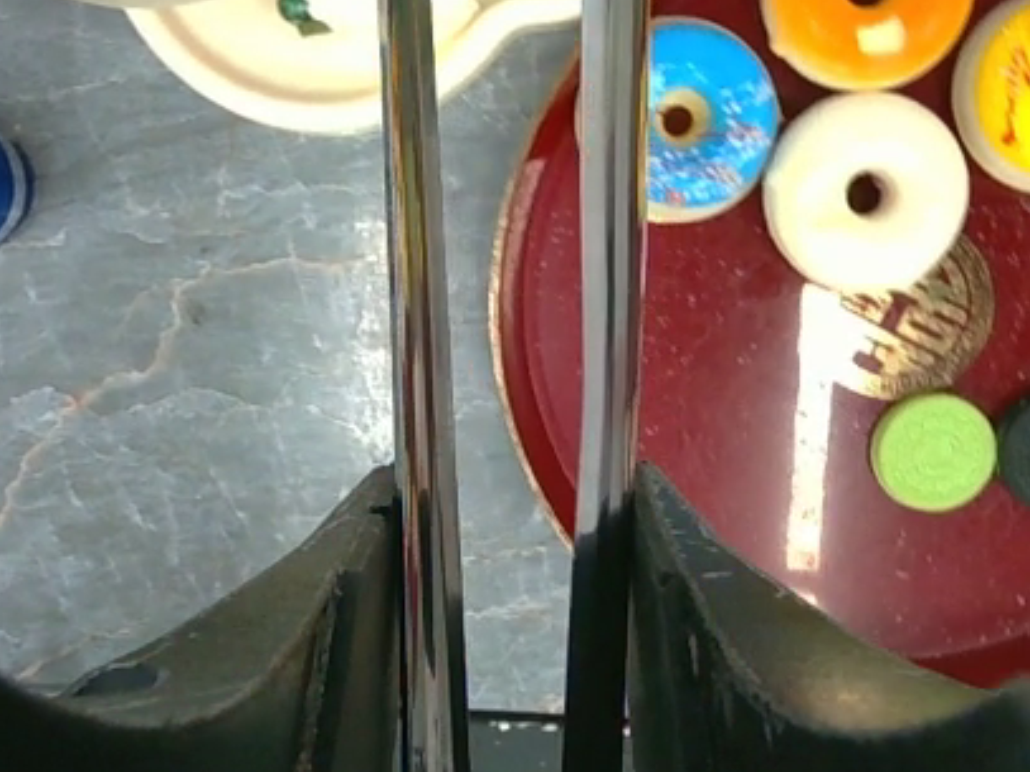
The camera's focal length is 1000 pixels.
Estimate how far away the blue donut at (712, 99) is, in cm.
33.2
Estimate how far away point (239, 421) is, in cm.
39.5
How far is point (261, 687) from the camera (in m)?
0.069
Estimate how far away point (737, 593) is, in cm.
9.7
